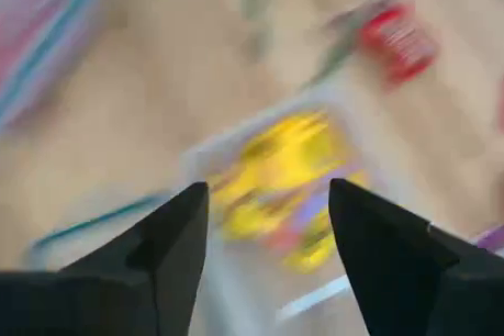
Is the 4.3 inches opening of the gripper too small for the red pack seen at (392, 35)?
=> No
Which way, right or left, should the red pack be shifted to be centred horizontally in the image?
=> Left
